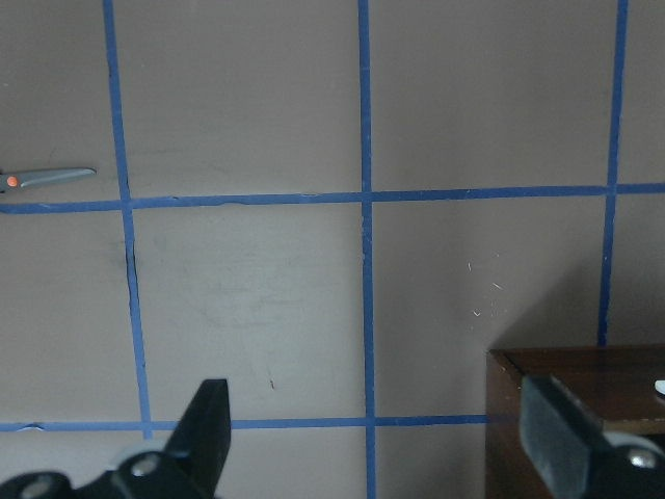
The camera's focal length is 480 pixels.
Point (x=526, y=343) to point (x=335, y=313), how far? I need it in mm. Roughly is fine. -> Somewhere around 197 millimetres.
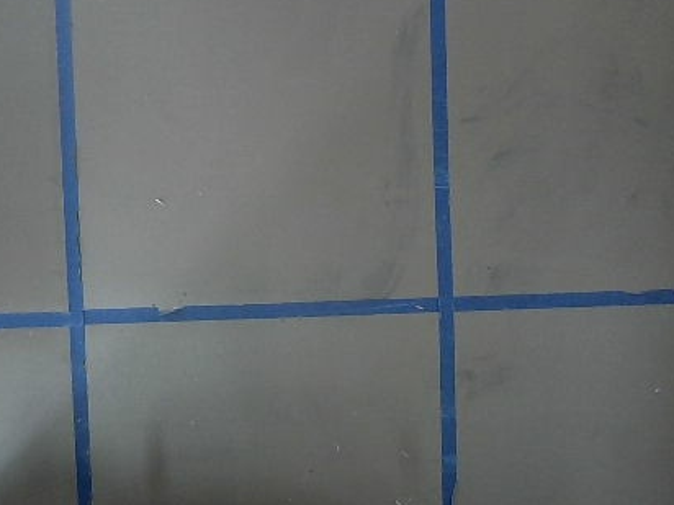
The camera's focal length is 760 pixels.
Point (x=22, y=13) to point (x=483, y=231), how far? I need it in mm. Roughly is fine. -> Somewhere around 333 millimetres.
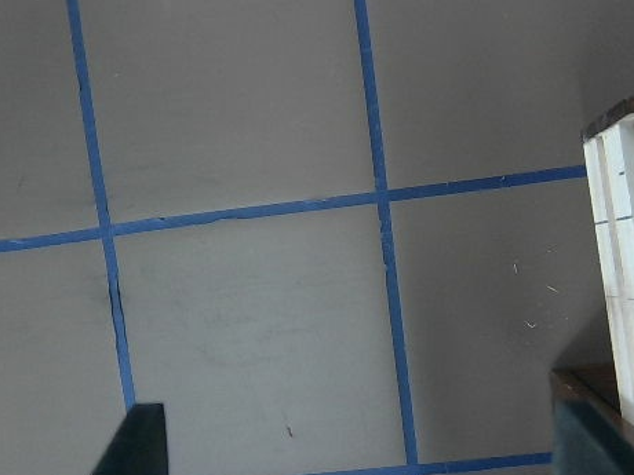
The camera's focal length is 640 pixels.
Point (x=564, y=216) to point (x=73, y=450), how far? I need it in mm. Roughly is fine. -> Somewhere around 469 millimetres.
